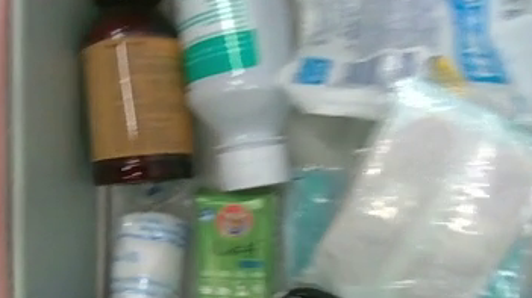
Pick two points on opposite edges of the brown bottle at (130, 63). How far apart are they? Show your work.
Physical size: about 4.0 cm
Edges: (85, 68), (180, 59)
Size in the image = sqrt((180 - 85)^2 + (68 - 59)^2) = 95 px
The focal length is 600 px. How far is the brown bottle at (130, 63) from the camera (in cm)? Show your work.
Distance = focal length * physical size / size in the image = 600 * 4.0 / 95 = 25.3 cm
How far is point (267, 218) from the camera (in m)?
0.254
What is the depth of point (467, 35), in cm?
21.7
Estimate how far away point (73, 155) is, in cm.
26.2
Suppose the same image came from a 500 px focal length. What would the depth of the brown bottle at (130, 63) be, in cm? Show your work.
Distance = focal length * physical size / size in the image = 500 * 4.0 / 95 = 21.1 cm
